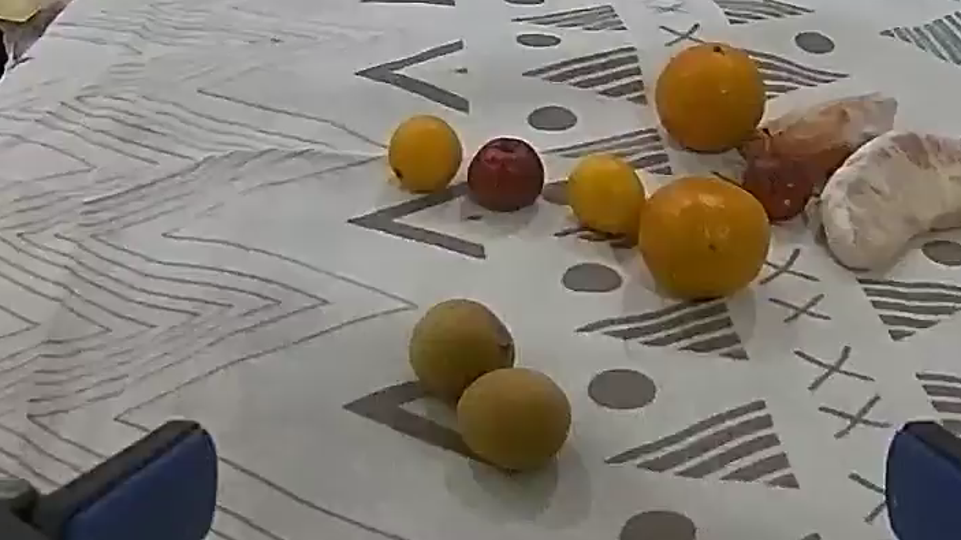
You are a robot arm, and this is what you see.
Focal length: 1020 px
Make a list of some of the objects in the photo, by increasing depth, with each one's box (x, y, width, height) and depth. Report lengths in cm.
small yellow fruit: [458, 368, 113, 104], 24.1 cm
brown round fruit: [409, 299, 106, 104], 25.8 cm
orange fruit: [638, 178, 132, 121], 29.2 cm
small yellow fruit: [566, 154, 79, 85], 32.3 cm
small red fruit: [466, 138, 79, 74], 33.2 cm
small yellow fruit: [387, 115, 75, 79], 33.6 cm
brown round fruit: [741, 153, 76, 70], 33.7 cm
orange fruit: [653, 42, 113, 111], 36.0 cm

